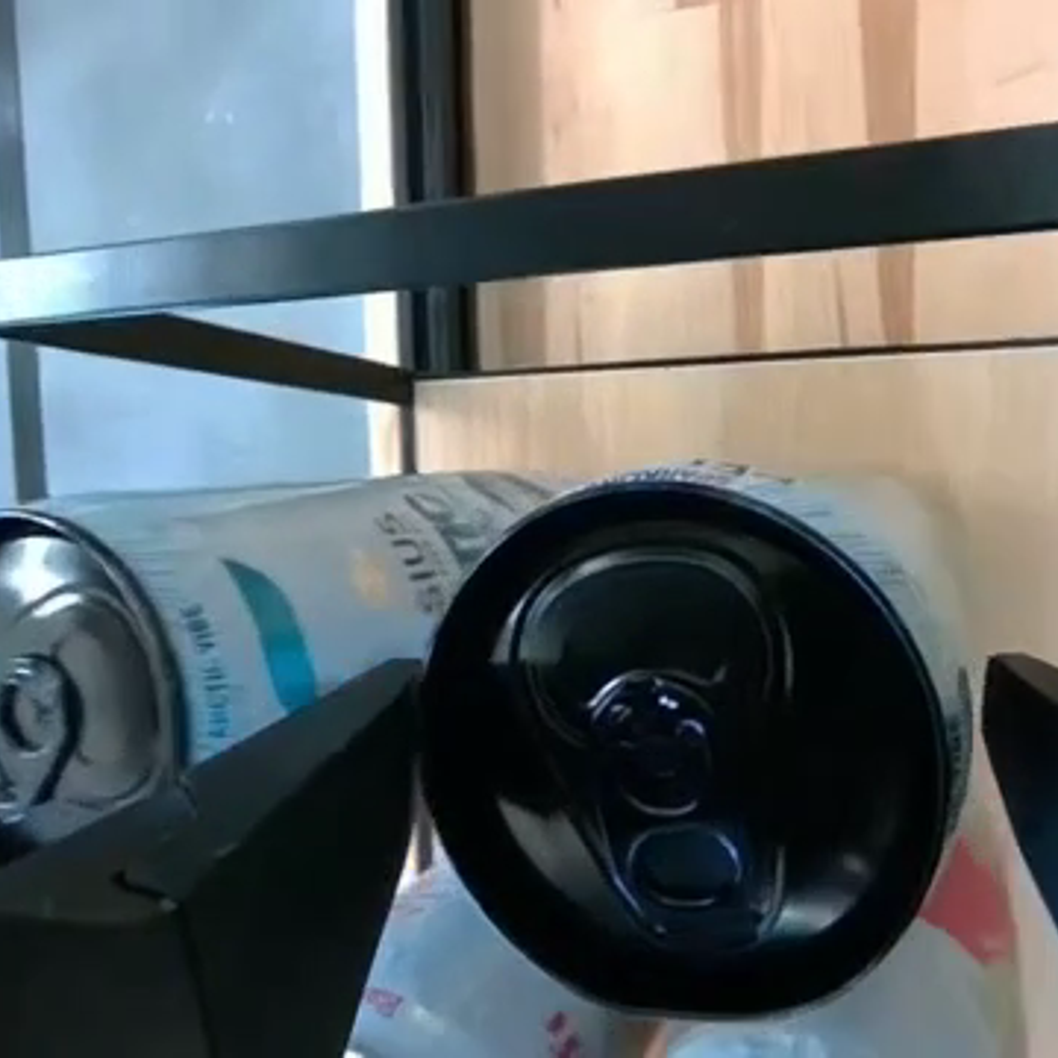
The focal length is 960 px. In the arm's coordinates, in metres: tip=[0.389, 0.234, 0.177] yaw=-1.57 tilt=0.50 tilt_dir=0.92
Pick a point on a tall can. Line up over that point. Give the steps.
Tall can: pixel (459, 1000)
Spot straight below the gripper: (714, 703)
Gap right in the picture ≈ -0.055 m
Gap up in the picture ≈ -0.063 m
Picture right, in the arm's axes = (cos(yaw), sin(yaw)) = (cos(-1.57), sin(-1.57)) = (0.001, -1.000)
Picture up, in the arm's axes = (-sin(yaw), cos(yaw)) = (1.000, 0.001)
Move = gap right × picture right + gap up × picture up = -0.055 × (0.001, -1.000) + (-0.063) × (1.000, 0.001) = (-0.063, 0.055) m
New position = tip + move = (0.389, 0.234) + (-0.063, 0.055) = (0.326, 0.289) m
Length of the move = √((-0.063)² + 0.055²) = 0.084 m
Lined up already (within 0.02 m)? 0.084 ≥ 0.02, so no
